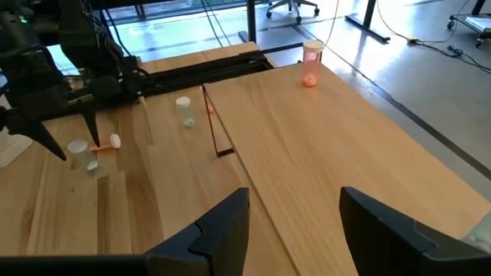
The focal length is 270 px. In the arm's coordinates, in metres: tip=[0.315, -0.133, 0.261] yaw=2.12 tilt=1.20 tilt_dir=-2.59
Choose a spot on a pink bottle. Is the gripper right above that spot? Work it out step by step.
Pink bottle: at (313, 46)
Spot straight below the gripper: below the image
Offset right in the image ≈ 0.042 m
Offset up in the image ≈ 0.292 m
Image right, in the arm's axes = (cos(yaw), sin(yaw)) = (cos(2.12), sin(2.12)) = (-0.522, 0.853)
Image up, in the arm's axes = (-sin(yaw), cos(yaw)) = (-0.853, -0.522)
Move = offset right * image right + offset up * image up = 0.042 * (-0.522, 0.853) + 0.292 * (-0.853, -0.522) = (-0.271, -0.117) m
Target = tip + move = (0.315, -0.133) + (-0.271, -0.117) = (0.044, -0.250) m
Length of the move = sqrt((-0.271)^2 + (-0.117)^2) = 0.295 m
Lined up (within 0.02 m)? 0.295 >= 0.02, so no
